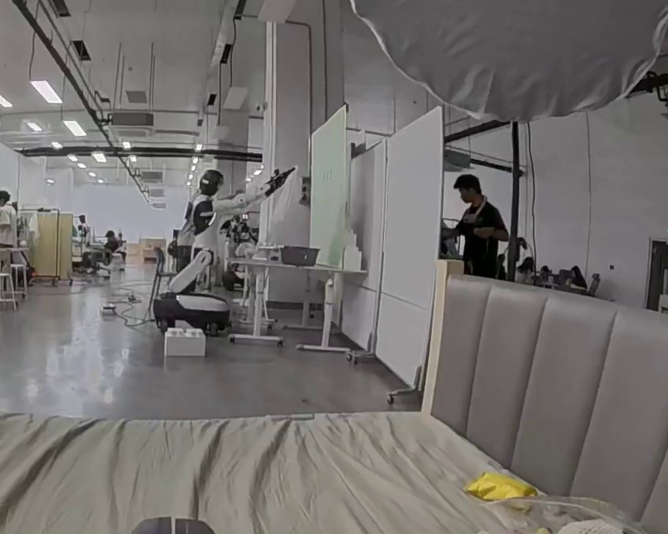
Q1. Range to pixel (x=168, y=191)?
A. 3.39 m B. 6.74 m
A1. B

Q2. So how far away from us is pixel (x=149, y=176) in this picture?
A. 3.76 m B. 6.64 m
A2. B

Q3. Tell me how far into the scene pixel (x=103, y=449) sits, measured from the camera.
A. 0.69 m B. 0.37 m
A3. A

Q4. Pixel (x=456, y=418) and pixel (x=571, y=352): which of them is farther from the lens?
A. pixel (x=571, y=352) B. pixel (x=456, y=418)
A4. B

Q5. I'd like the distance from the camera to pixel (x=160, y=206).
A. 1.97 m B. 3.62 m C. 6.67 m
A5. C

